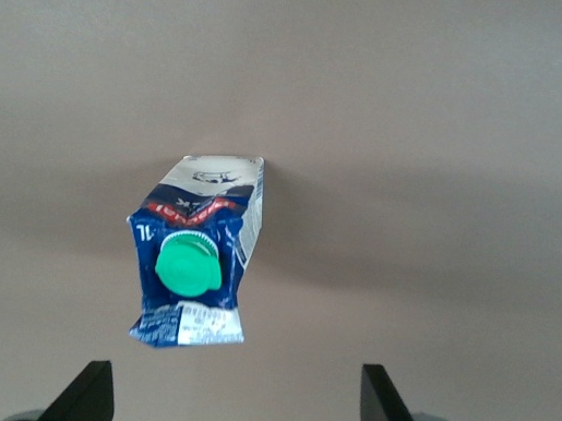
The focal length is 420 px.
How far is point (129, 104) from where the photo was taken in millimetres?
386

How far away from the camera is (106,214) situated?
417 millimetres

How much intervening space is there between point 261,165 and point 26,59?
0.764 ft

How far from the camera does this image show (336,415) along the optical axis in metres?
0.487

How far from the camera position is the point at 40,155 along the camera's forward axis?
0.399 metres

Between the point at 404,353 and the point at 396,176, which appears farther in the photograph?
the point at 404,353

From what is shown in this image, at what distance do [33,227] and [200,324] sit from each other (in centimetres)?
28.9

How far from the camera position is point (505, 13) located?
36.5 cm

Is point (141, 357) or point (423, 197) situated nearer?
point (423, 197)

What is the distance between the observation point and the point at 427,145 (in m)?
0.397

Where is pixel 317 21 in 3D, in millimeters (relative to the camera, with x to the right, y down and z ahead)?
(31, -163, 366)

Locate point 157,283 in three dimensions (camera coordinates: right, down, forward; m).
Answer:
(-0.066, 0.039, 0.223)

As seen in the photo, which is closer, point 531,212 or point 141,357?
point 531,212

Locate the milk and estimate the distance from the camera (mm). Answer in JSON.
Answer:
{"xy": [199, 268], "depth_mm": 215}

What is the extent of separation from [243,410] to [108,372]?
15.18 inches

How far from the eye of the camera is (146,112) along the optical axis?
38.8 cm

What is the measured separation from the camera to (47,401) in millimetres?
484

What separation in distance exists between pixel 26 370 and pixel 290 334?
1.014ft
